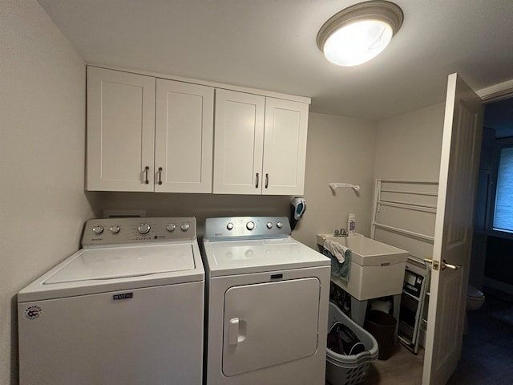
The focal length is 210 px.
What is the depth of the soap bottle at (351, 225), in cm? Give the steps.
Edges: (352, 213), (351, 234)
Actual size ≈ 24.7 cm
Apparent size = √((352 - 351)² + (234 - 213)²) = 21 px
Depth = focal length × actual size / apparent size = 210 × 24.7 / 21 = 247.0 cm
